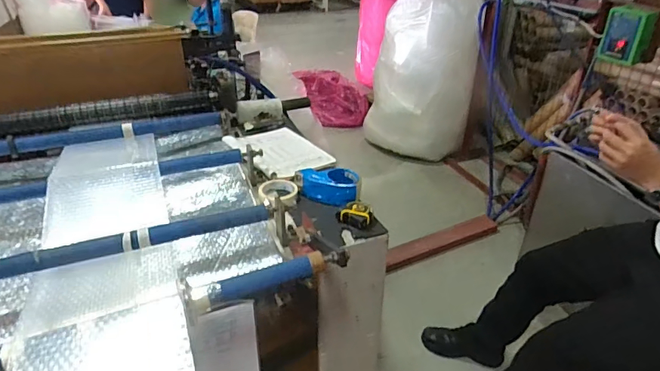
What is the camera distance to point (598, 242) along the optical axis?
1.19m

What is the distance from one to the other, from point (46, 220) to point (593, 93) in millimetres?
2552

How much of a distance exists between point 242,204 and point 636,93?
6.516 ft

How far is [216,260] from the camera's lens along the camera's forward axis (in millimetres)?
890

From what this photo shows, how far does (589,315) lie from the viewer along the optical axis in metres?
1.11

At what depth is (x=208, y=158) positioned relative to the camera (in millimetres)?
1250

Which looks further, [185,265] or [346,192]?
[346,192]

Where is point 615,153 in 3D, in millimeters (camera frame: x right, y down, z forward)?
(548, -62, 852)

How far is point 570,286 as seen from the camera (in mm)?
1313

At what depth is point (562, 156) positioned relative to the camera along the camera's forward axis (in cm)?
170.9

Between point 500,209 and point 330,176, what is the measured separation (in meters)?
1.68

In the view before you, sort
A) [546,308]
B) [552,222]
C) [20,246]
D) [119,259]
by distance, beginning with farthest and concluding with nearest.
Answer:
[552,222] > [546,308] > [20,246] > [119,259]

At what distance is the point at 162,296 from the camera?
0.69 m

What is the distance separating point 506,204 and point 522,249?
54.2 cm

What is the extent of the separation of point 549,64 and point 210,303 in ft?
8.47

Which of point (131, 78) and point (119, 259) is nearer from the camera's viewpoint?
point (119, 259)

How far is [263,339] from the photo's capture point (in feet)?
3.12

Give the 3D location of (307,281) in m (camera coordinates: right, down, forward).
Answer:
(-0.046, 0.199, 0.920)

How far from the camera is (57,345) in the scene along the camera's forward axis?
2.000 ft

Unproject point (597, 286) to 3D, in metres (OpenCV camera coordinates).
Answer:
(0.739, 0.278, 1.227)

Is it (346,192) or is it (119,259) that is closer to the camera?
(119,259)

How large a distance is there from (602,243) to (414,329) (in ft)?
2.44

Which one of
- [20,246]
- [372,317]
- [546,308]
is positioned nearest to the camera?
[20,246]
